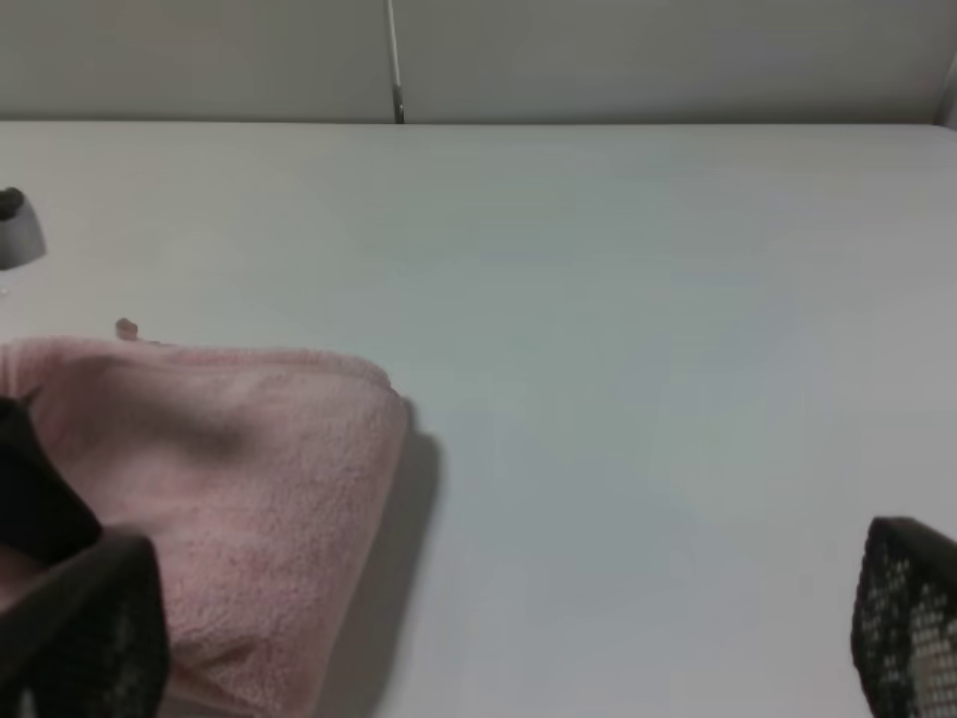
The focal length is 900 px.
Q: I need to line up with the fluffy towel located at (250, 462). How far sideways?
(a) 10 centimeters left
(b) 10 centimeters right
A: a
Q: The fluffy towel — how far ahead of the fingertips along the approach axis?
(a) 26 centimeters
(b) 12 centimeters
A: a
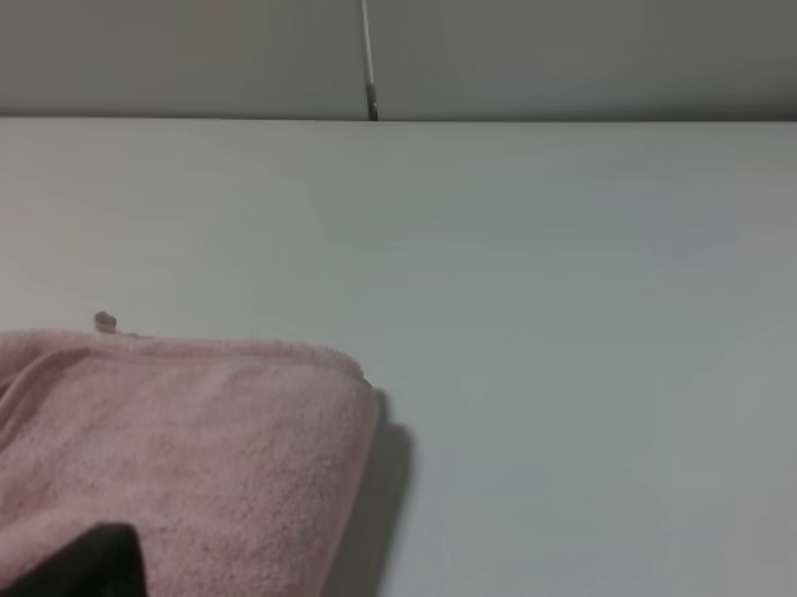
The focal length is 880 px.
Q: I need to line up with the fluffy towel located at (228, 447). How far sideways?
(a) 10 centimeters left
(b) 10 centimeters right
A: a
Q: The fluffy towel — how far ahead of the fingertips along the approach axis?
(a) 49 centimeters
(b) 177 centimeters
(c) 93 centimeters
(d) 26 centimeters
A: d
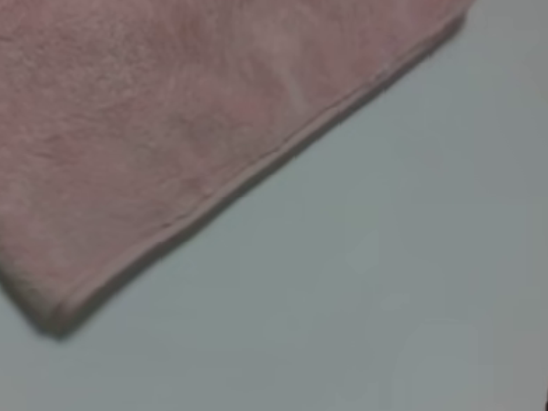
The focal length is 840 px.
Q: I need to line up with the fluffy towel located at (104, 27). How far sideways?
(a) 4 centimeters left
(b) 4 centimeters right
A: a
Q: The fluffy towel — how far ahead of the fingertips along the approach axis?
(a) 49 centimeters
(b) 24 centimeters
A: b
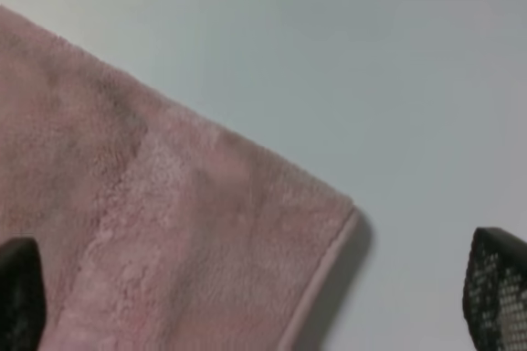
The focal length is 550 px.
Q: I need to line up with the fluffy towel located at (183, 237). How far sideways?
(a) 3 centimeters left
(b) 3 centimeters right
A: a
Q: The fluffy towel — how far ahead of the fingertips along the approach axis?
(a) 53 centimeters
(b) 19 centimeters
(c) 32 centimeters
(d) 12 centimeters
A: d
